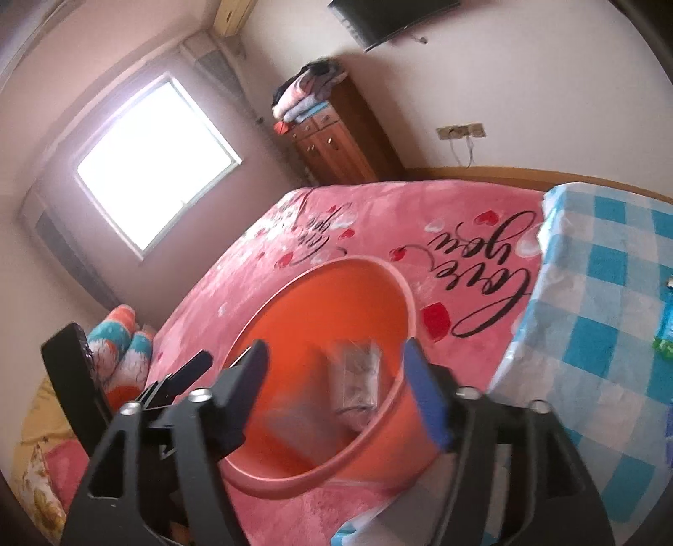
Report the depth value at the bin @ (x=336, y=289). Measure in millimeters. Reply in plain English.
Seen from the camera, the bin @ (x=336, y=289) lies at a depth of 273 mm.
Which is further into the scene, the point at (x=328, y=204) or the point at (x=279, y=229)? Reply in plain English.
Between the point at (x=328, y=204) and the point at (x=279, y=229), the greater distance from the camera belongs to the point at (x=279, y=229).
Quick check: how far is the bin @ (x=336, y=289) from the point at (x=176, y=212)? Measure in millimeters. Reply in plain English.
The Euclidean distance from the bin @ (x=336, y=289) to the point at (x=176, y=212) measures 2612 mm.
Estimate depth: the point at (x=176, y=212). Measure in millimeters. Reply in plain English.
From the look of it, the point at (x=176, y=212) is 2191 mm from the camera.
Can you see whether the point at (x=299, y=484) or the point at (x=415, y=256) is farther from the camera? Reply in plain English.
Comparing the point at (x=299, y=484) with the point at (x=415, y=256), the object at greater depth is the point at (x=415, y=256).
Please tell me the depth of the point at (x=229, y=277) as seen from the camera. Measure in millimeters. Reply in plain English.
Seen from the camera, the point at (x=229, y=277) lies at a depth of 1179 mm.
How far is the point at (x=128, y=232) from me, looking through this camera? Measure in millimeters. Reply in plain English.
The photo places the point at (x=128, y=232) at a depth of 1947 mm.
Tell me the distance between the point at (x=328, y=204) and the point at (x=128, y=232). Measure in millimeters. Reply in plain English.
From the point at (x=328, y=204) to the point at (x=128, y=232) it is 2282 mm.
